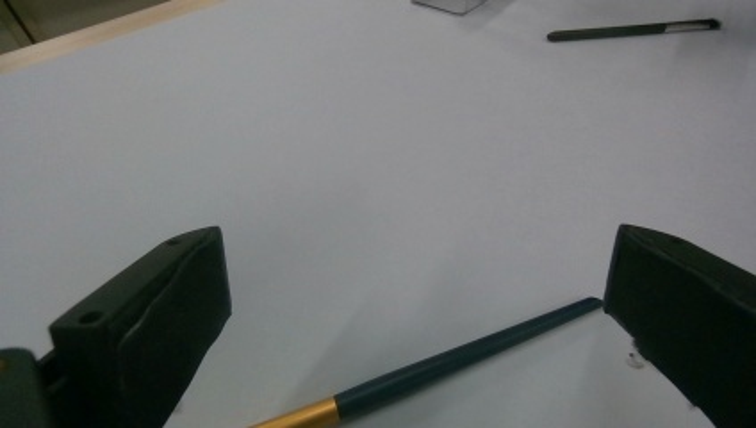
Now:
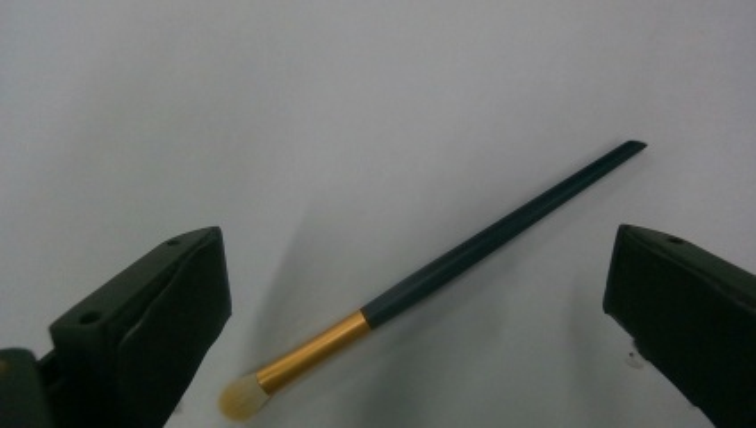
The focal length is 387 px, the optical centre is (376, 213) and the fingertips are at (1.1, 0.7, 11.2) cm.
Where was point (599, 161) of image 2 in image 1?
[565, 308]
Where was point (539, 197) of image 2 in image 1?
[510, 327]
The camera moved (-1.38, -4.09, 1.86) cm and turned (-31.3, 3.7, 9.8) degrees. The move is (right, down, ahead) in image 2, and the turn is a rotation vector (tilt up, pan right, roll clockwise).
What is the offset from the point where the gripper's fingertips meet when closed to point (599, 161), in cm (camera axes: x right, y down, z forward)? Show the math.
Same point in image 1: (565, 308)
Lens distortion: small
With the camera's turn undone = (565, 308) rotated by (31.3, -3.7, -9.8) degrees = (536, 59)
Disparity in y = 59 - 161 = -102 px
Pixels from centre = 59 - 213 = -154 px
Depth = (focal length * move down - pixels from centre * move ahead) / disparity = (387 * (-4.09) - (-154) * 1.86) / (-102) = (-1582.83 - (-286.44)) / (-102) = -1296.39 / (-102) = 12.7 cm
Right of the camera = (x - centre x) * depth / focal length = (599 - 376) * 12.7 / 387 = 7.3 cm
Down from the camera = (y - centre y) * depth / focal length = (161 - 213) * 12.7 / 387 = -1.7 cm
From the fingertips = (right, down, depth) - fingertips = (7.3, -1.7, 12.7) - (1.1, 0.7, 11.2) = (6.2, -2.4, 1.5) cm
Between the fingers? no
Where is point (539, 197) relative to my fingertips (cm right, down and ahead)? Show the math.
Same point in image 1: (510, 327)
Lens distortion: small
With the camera's turn undone = (510, 327) rotated by (31.3, -3.7, -9.8) degrees = (482, 89)
Disparity in y = 89 - 197 = -108 px
Pixels from centre = 89 - 213 = -124 px
Depth = (focal length * move down - pixels from centre * move ahead) / disparity = (387 * (-4.09) - (-124) * 1.86) / (-108) = (-1582.83 - (-230.64)) / (-108) = -1352.19 / (-108) = 12.5 cm
Right of the camera = (x - centre x) * depth / focal length = (539 - 376) * 12.5 / 387 = 5.3 cm
Down from the camera = (y - centre y) * depth / focal length = (197 - 213) * 12.5 / 387 = -0.5 cm
From the fingertips = (right, down, depth) - fingertips = (5.3, -0.5, 12.5) - (1.1, 0.7, 11.2) = (4.2, -1.2, 1.3) cm
Between the fingers? no
